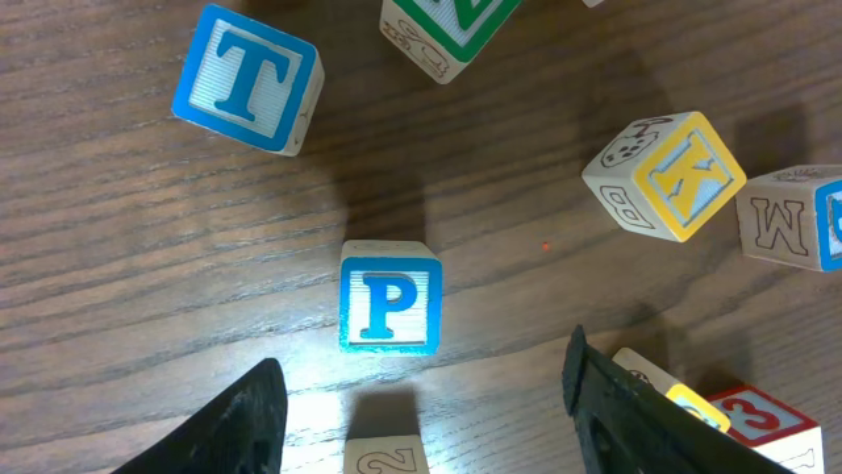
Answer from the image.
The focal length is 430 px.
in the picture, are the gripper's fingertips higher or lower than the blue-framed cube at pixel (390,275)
lower
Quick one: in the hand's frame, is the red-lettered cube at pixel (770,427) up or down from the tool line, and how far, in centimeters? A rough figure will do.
down: 6 centimeters
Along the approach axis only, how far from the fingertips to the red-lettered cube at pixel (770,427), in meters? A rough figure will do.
~0.04 meters
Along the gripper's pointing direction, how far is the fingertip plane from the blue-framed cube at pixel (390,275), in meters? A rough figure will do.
~0.03 meters
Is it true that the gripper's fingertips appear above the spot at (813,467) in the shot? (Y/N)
Y
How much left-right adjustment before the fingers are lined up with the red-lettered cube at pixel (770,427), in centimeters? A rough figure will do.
right: 13 centimeters
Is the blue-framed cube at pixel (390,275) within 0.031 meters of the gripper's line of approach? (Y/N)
Y
